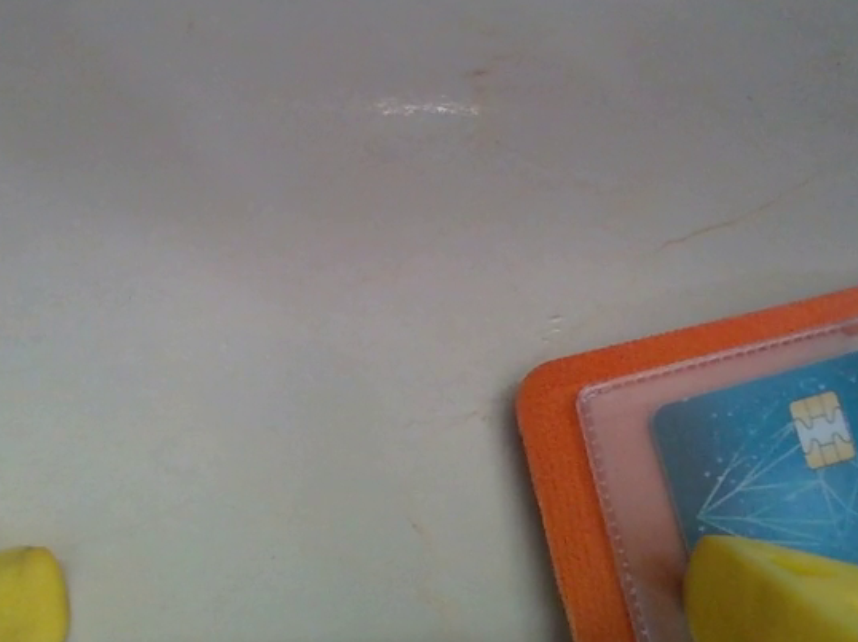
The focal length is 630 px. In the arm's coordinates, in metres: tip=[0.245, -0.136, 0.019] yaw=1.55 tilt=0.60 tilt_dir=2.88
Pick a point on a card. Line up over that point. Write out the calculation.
Card: pixel (761, 459)
Where the gripper would land: (363, 562)
Gap right in the picture ≈ 0.063 m
Gap up in the picture ≈ 0.014 m
Picture right, in the arm's axes = (cos(yaw), sin(yaw)) = (cos(1.55), sin(1.55)) = (0.021, 1.000)
Picture up, in the arm's axes = (-sin(yaw), cos(yaw)) = (-1.000, 0.021)
Move = gap right * picture right + gap up * picture up = 0.063 * (0.021, 1.000) + 0.014 * (-1.000, 0.021) = (-0.013, 0.063) m
Goal = tip + move = (0.245, -0.136) + (-0.013, 0.063) = (0.232, -0.073) m
Distance to move = sqrt((-0.013)^2 + 0.063^2) = 0.064 m
Lined up before moving (within 0.02 m)? 0.064 >= 0.02, so no
